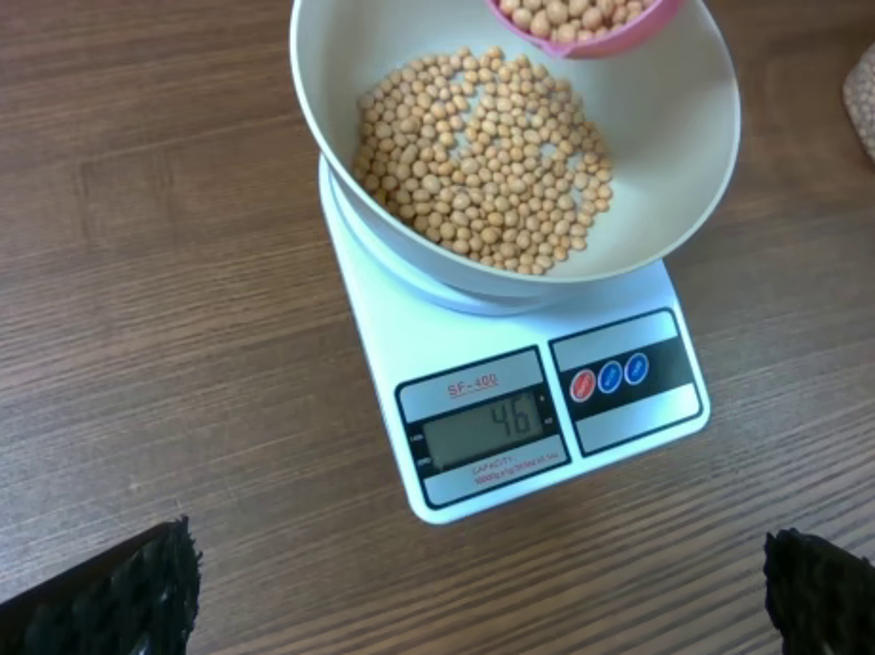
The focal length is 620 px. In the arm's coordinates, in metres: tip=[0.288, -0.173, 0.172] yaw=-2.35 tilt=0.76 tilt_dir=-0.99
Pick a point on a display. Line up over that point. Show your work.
Display: at (488, 428)
Going straight down, the gripper lands at: (409, 537)
Offset right in the picture ≈ 0.031 m
Offset up in the picture ≈ 0.046 m
Picture right, in the arm's axes = (cos(yaw), sin(yaw)) = (cos(-2.35), sin(-2.35)) = (-0.703, -0.711)
Picture up, in the arm's axes = (-sin(yaw), cos(yaw)) = (0.711, -0.703)
Move = offset right * picture right + offset up * picture up = 0.031 * (-0.703, -0.711) + 0.046 * (0.711, -0.703) = (0.011, -0.054) m
New position = tip + move = (0.288, -0.173) + (0.011, -0.054) = (0.299, -0.227) m
Length of the move = sqrt(0.011^2 + (-0.054)^2) = 0.055 m
Lined up before the move (within 0.02 m)? 0.055 >= 0.02, so no
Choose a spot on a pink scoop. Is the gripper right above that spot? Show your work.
Pink scoop: at (623, 38)
Going straight down, the gripper lands at: (409, 537)
Offset right in the picture ≈ 0.047 m
Offset up in the picture ≈ 0.146 m
Picture right, in the arm's axes = (cos(yaw), sin(yaw)) = (cos(-2.35), sin(-2.35)) = (-0.703, -0.711)
Picture up, in the arm's axes = (-sin(yaw), cos(yaw)) = (0.711, -0.703)
Move = offset right * picture right + offset up * picture up = 0.047 * (-0.703, -0.711) + 0.146 * (0.711, -0.703) = (0.071, -0.136) m
New position = tip + move = (0.288, -0.173) + (0.071, -0.136) = (0.359, -0.309) m
Length of the move = sqrt(0.071^2 + (-0.136)^2) = 0.153 m
Lined up (within 0.02 m)? 0.153 >= 0.02, so no
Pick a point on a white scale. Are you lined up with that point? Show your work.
White scale: at (530, 395)
Going straight down, the gripper lands at: (409, 537)
Offset right in the picture ≈ 0.049 m
Offset up in the picture ≈ 0.061 m
Picture right, in the arm's axes = (cos(yaw), sin(yaw)) = (cos(-2.35), sin(-2.35)) = (-0.703, -0.711)
Picture up, in the arm's axes = (-sin(yaw), cos(yaw)) = (0.711, -0.703)
Move = offset right * picture right + offset up * picture up = 0.049 * (-0.703, -0.711) + 0.061 * (0.711, -0.703) = (0.009, -0.078) m
New position = tip + move = (0.288, -0.173) + (0.009, -0.078) = (0.297, -0.251) m
Length of the move = sqrt(0.009^2 + (-0.078)^2) = 0.079 m
Lined up (within 0.02 m)? 0.079 >= 0.02, so no
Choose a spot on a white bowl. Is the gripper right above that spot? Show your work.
White bowl: at (661, 95)
Going straight down, the gripper lands at: (409, 537)
Offset right in the picture ≈ 0.094 m
Offset up in the picture ≈ 0.187 m
Picture right, in the arm's axes = (cos(yaw), sin(yaw)) = (cos(-2.35), sin(-2.35)) = (-0.703, -0.711)
Picture up, in the arm's axes = (-sin(yaw), cos(yaw)) = (0.711, -0.703)
Move = offset right * picture right + offset up * picture up = 0.094 * (-0.703, -0.711) + 0.187 * (0.711, -0.703) = (0.067, -0.198) m
New position = tip + move = (0.288, -0.173) + (0.067, -0.198) = (0.355, -0.371) m
Length of the move = sqrt(0.067^2 + (-0.198)^2) = 0.209 m
Lined up (within 0.02 m)? 0.209 >= 0.02, so no
